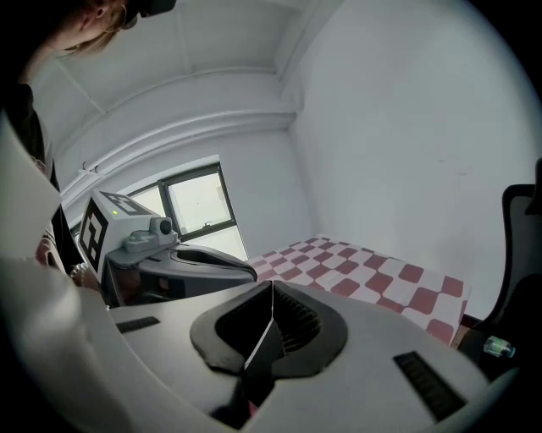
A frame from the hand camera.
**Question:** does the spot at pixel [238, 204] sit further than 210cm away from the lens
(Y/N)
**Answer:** N

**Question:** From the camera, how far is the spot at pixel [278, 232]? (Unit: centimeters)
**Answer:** 184.2cm

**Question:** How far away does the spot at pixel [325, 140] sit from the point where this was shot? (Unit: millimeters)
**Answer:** 1143mm

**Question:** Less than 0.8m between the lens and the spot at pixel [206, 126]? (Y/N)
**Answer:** N

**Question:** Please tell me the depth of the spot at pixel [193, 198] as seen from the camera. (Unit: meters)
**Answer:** 1.815m

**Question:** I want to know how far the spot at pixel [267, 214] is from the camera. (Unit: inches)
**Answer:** 69.9in

